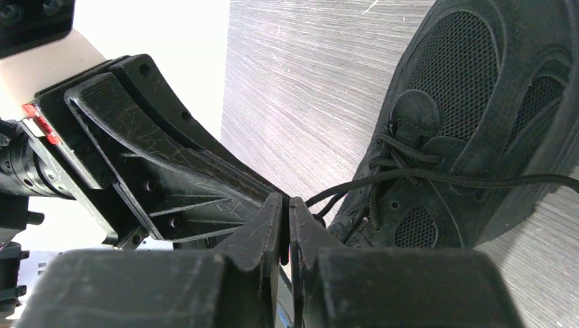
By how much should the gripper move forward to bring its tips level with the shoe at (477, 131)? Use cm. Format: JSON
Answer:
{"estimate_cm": 1}
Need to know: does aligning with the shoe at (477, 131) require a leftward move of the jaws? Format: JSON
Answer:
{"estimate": false}
